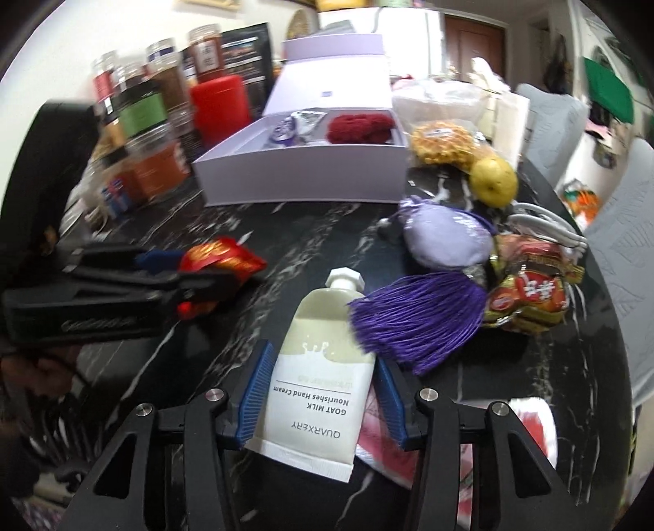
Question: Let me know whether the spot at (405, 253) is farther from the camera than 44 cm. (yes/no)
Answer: No.

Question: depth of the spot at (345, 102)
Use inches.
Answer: Somewhere near 13.5 in.

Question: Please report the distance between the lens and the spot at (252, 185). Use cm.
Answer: Depth: 24.0 cm.

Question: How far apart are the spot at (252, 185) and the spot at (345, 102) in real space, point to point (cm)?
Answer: Straight line: 24.8 cm.

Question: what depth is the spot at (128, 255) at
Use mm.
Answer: Roughly 138 mm.

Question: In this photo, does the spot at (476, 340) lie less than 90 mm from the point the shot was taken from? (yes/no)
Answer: No.

